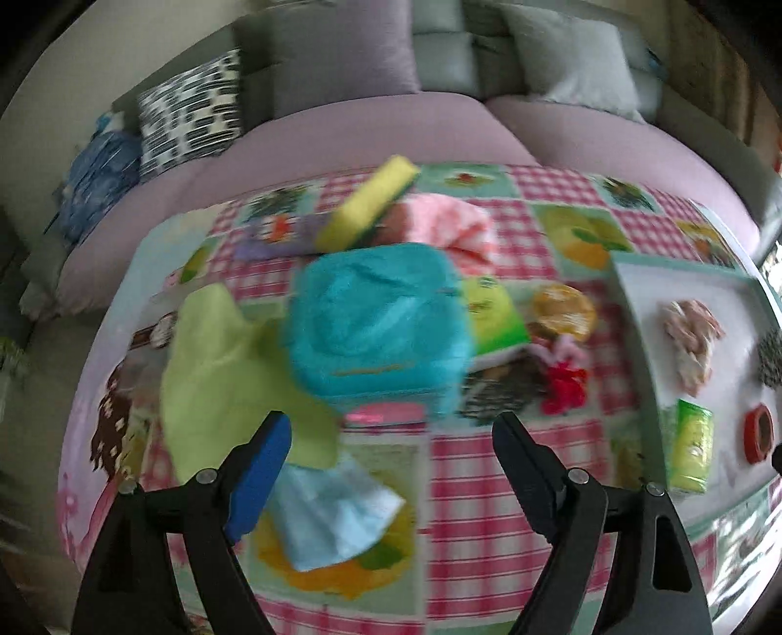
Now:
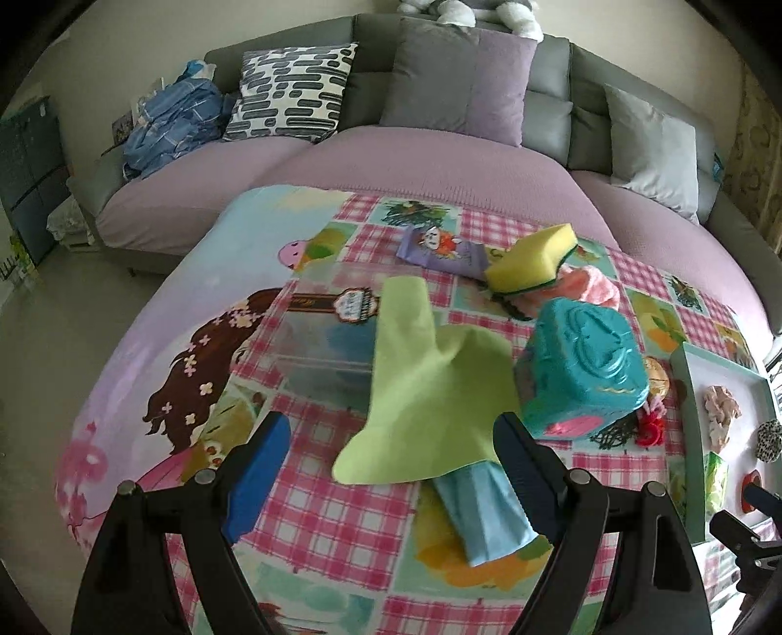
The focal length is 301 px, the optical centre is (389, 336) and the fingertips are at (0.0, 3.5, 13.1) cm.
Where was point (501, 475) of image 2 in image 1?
[303, 476]
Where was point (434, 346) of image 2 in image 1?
[213, 352]
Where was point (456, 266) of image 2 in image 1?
[291, 248]
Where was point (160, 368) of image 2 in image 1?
[93, 415]
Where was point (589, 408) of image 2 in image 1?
[345, 397]
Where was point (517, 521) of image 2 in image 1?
[327, 527]
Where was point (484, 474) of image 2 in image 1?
[285, 478]
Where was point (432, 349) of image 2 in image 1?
[207, 357]
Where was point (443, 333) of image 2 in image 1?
[243, 331]
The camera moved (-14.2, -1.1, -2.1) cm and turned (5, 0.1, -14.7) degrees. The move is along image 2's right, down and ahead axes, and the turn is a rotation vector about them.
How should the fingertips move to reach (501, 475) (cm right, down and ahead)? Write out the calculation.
Match in image 1: (303, 476)
Lens distortion: too large to triangulate
Depth ≈ 16.8 cm
Right of the camera ≈ 7.2 cm
Down from the camera ≈ 8.9 cm
Offset = (right, down, depth) − fingertips = (7.2, 8.9, 16.8) − (0.0, 3.5, 13.1) = (7.2, 5.4, 3.7) cm
Between the fingers? no
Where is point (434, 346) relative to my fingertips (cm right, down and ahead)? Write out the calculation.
Match in image 1: (213, 352)
Lens distortion: too large to triangulate
Depth ≈ 18.2 cm
Right of the camera = (x − centre x) × depth ÷ focal length = (434 − 389) × 18.2 ÷ 301 = 2.7 cm
Down from the camera = (y − centre y) × depth ÷ focal length = (346 − 336) × 18.2 ÷ 301 = 0.6 cm
Offset = (right, down, depth) − fingertips = (2.7, 0.6, 18.2) − (0.0, 3.5, 13.1) = (2.7, -2.9, 5.1) cm
Between the fingers? no
